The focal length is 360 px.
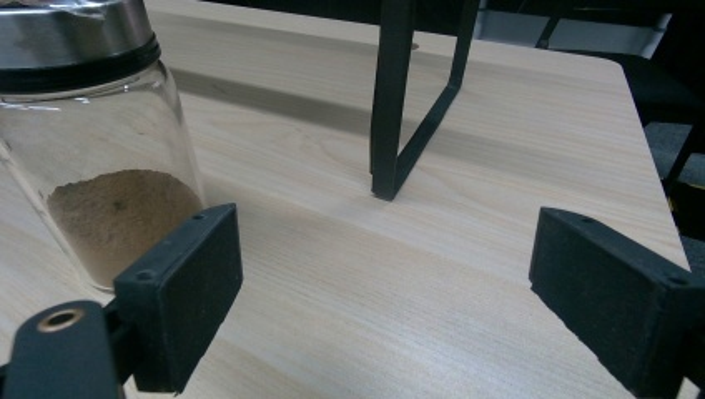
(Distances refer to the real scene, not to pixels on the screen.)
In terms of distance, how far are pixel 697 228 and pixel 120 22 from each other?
3.125 ft

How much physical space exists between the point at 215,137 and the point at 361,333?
15.3cm

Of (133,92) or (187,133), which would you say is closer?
(133,92)

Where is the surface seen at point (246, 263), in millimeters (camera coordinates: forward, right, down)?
(133, -39, 24)

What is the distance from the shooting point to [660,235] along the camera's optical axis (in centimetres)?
15.1

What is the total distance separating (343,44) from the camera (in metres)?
0.394

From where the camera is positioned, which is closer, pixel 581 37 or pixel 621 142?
pixel 621 142

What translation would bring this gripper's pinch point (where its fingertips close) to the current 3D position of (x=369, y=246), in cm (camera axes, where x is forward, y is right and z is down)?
(2.9, -0.2, 1.2)

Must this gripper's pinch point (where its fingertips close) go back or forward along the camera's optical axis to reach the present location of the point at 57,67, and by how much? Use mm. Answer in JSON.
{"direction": "back", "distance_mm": 29}

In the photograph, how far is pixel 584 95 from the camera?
0.917ft

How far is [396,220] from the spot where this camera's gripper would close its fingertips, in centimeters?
4.4

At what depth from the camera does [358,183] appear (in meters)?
0.177

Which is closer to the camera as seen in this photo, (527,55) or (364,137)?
(364,137)

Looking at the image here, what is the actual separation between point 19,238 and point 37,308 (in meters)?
0.043

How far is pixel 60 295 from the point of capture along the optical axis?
119mm

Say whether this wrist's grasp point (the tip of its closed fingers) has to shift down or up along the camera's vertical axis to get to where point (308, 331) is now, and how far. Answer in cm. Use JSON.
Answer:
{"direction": "down", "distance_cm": 3.4}

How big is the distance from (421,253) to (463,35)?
186 mm

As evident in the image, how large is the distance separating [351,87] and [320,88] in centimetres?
2.5

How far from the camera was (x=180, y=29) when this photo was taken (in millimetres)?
438

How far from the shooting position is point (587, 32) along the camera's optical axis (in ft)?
3.232

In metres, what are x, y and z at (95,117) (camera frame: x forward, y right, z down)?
(0.091, -0.065, -0.021)

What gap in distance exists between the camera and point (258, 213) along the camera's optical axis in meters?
0.156

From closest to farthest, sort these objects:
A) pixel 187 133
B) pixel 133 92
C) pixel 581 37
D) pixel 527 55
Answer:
pixel 133 92, pixel 187 133, pixel 527 55, pixel 581 37

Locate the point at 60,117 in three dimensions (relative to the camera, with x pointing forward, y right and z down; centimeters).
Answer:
(8.8, -7.1, -2.0)

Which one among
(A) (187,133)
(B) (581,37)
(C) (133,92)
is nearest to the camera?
(C) (133,92)

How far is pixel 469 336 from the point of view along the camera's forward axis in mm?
111
